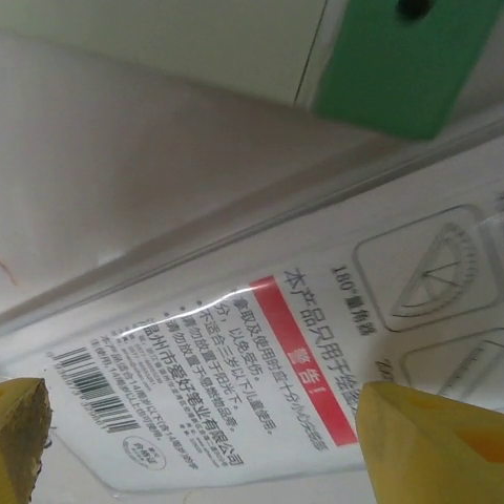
* **the green case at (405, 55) lateral side relative to the gripper:** Right
